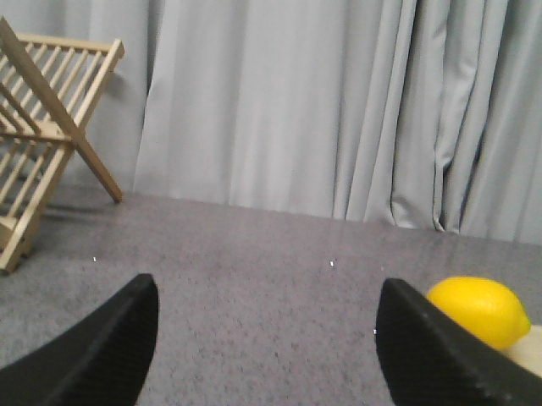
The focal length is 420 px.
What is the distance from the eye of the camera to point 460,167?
73.5 centimetres

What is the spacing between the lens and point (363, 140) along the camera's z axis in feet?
2.423

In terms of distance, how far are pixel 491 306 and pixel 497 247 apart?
1.344 feet

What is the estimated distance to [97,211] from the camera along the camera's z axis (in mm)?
689

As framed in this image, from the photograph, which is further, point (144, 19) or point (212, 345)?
point (144, 19)

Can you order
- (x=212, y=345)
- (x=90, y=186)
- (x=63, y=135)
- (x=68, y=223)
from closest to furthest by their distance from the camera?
1. (x=212, y=345)
2. (x=63, y=135)
3. (x=68, y=223)
4. (x=90, y=186)

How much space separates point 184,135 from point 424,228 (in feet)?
1.562

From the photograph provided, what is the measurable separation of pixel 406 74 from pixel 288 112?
0.211 m

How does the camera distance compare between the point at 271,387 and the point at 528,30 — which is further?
the point at 528,30

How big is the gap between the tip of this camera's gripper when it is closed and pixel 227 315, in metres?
0.345

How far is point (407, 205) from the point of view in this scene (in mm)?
775

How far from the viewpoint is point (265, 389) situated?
1.138 feet

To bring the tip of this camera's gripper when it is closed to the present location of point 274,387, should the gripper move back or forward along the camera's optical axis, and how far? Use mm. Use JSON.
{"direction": "forward", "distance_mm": 233}

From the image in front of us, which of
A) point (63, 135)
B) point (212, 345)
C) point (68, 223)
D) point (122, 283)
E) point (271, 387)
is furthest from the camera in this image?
point (68, 223)

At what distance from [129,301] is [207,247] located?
20.23 inches

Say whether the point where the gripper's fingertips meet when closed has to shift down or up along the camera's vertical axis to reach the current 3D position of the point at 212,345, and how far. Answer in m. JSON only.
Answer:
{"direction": "down", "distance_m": 0.117}

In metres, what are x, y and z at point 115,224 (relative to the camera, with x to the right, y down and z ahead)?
(-0.238, 0.059, 0.641)

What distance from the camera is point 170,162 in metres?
0.774

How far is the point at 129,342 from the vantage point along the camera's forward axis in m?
0.092

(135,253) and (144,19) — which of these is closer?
(135,253)

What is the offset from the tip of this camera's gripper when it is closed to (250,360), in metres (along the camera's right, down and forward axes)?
(-0.019, 0.125, 0.263)

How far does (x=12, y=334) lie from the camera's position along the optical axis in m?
0.376

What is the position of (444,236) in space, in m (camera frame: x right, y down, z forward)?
(0.309, 0.090, 0.752)

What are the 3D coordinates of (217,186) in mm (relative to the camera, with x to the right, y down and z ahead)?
(-103, 1, 791)

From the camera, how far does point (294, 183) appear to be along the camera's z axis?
77.5 centimetres

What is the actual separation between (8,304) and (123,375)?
0.407 m

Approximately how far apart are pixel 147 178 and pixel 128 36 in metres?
0.252
